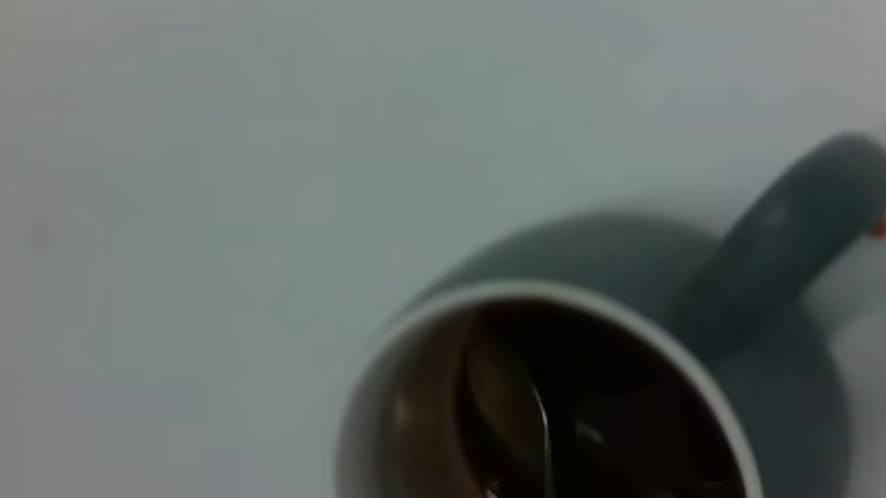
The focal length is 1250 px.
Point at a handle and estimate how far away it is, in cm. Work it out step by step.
Pixel: (843, 186)
Opposite edges: (750, 208), (815, 277)
Apparent size = √((815 - 750)² + (277 - 208)²) = 95 px
Physical size ≈ 1.6 cm
Depth = focal length · physical size / apparent size = 1250 · 1.6 / 95 = 21.1 cm
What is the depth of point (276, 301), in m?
0.333
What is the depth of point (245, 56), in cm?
33.0
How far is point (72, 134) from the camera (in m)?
0.359
